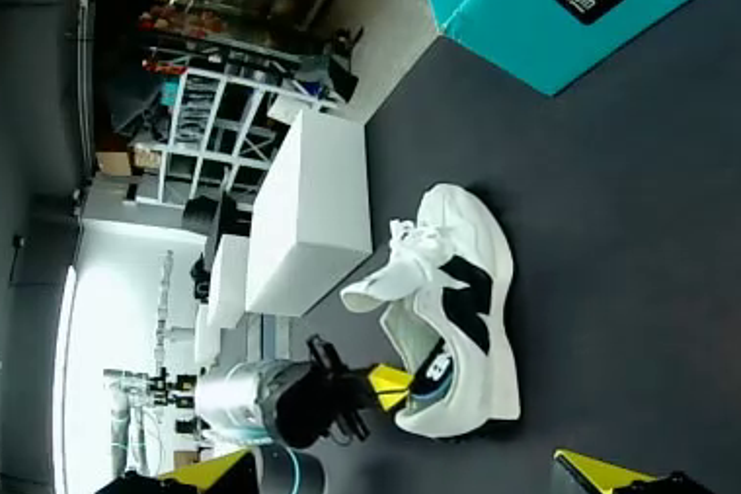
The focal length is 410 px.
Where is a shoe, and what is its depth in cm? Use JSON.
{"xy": [443, 286], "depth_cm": 39.9}
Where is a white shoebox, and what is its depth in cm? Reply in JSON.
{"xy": [309, 223], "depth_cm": 64.5}
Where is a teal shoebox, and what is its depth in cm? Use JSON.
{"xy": [585, 4], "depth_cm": 26.6}
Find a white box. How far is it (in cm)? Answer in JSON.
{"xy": [227, 291], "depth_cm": 157.1}
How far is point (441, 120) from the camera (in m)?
0.567
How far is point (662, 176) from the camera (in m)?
0.284
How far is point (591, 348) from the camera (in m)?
0.337
